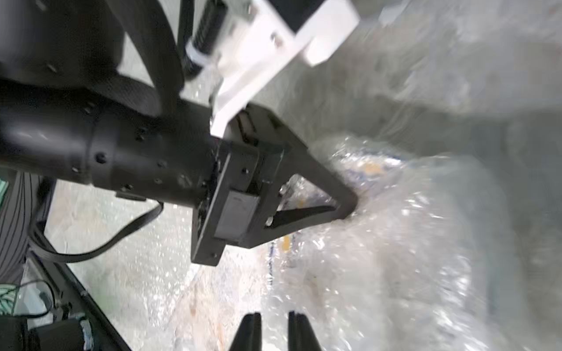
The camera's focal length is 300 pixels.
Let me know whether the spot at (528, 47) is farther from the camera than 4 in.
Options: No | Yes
Yes
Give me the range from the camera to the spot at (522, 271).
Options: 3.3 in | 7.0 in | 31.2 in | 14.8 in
7.0 in
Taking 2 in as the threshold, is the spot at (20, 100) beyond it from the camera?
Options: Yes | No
Yes
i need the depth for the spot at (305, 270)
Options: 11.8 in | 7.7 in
7.7 in
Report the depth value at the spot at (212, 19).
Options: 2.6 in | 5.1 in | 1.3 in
5.1 in
